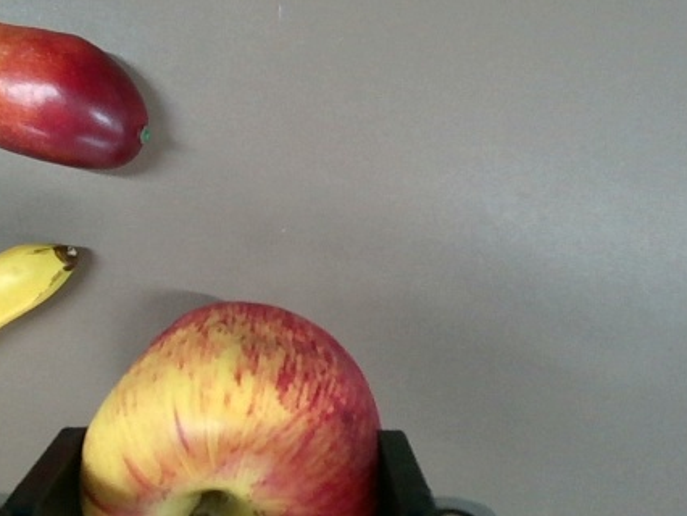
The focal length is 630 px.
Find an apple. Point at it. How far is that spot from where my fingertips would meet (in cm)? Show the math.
Where the fingertips would meet: at (232, 475), depth ≈ 16.4 cm
Apple: at (228, 474), depth ≈ 12.2 cm
Ahead = object depth - fingertip depth = 12.2 - 16.4 = -4.2 cm
Right of the fingertips ≈ 0.2 cm
Down from the fingertips ≈ -1.6 cm
Distance = √(ahead² + right² + down²) = √((-4.2)² + 0.2² + (-1.6)²) = 4.5 cm
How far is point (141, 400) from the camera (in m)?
0.13
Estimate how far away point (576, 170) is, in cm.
37.2
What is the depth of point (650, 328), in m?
0.39
